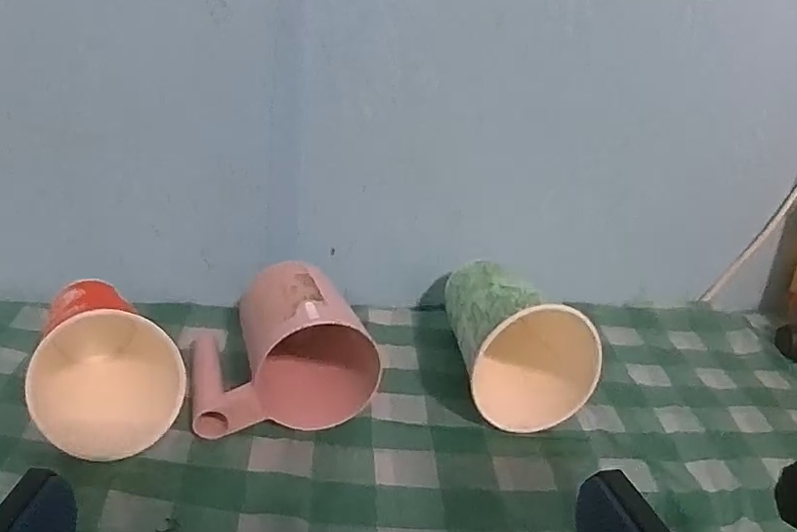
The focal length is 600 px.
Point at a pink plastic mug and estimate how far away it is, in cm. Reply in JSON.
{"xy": [313, 349], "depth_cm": 38.4}
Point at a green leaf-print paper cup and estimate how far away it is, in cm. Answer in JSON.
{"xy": [534, 354], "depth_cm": 38.7}
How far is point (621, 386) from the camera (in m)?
0.408
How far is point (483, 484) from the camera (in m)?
0.319
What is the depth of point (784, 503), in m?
0.119
